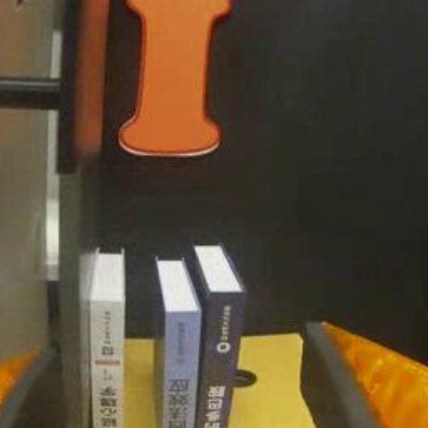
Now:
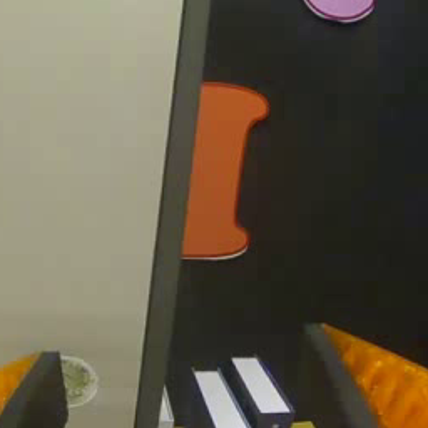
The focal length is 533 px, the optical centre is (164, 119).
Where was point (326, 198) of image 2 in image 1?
[295, 96]
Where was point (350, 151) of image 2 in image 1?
[316, 49]
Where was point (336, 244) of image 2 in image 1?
[309, 144]
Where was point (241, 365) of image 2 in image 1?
[202, 252]
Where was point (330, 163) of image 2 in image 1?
[296, 61]
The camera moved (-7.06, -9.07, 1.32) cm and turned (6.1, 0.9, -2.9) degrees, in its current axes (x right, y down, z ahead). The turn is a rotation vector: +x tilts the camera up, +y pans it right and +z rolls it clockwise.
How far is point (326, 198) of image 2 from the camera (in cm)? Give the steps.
Match in image 1: (295, 96)
Lens distortion: too large to triangulate
Depth by eye ≈ 87.0 cm
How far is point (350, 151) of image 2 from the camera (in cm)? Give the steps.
Match in image 1: (316, 49)
Lens distortion: too large to triangulate
Depth by eye ≈ 87.9 cm
